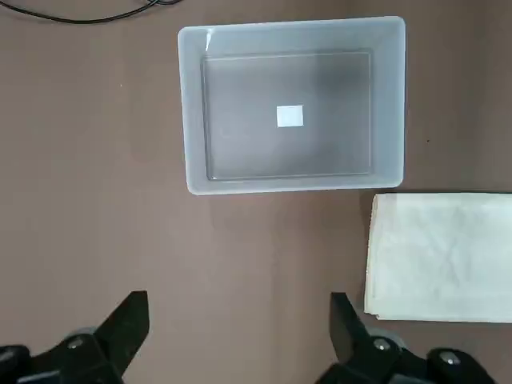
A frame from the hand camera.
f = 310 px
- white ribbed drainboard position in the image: White ribbed drainboard not found
- gripper tip distance to the box located at x=193, y=112: 394 millimetres
